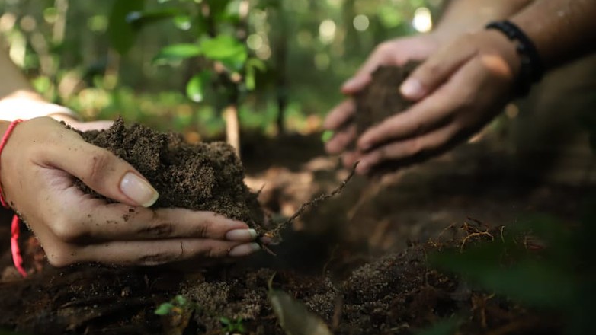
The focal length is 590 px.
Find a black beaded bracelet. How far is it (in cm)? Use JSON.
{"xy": [524, 55], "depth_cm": 50.4}
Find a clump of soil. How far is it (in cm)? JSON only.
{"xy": [183, 170], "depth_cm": 34.9}
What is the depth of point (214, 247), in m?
0.33
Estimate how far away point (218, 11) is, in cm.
54.1
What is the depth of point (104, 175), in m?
0.30
